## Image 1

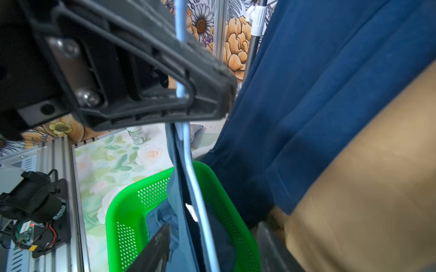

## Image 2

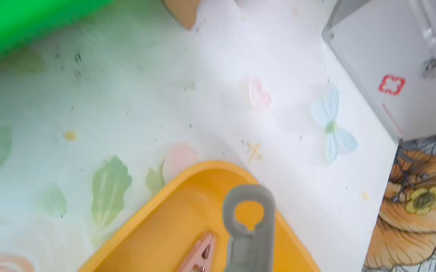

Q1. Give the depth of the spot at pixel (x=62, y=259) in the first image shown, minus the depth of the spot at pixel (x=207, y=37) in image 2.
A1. 3.0 inches.

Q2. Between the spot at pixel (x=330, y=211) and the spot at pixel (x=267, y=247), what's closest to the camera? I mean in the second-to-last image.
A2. The spot at pixel (x=267, y=247).

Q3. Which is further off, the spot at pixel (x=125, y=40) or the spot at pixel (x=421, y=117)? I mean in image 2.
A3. The spot at pixel (x=421, y=117).

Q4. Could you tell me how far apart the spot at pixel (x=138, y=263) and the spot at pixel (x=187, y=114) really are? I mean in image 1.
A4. Approx. 2.4 inches.

